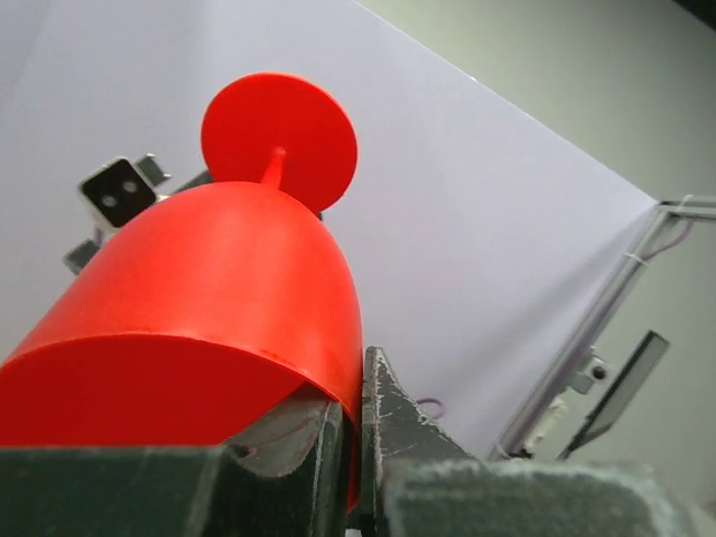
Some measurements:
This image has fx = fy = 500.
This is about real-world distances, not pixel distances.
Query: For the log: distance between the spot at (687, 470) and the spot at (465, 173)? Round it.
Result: 92 inches
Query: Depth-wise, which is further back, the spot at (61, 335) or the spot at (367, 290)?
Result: the spot at (367, 290)
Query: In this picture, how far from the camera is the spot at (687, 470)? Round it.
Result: 89 inches
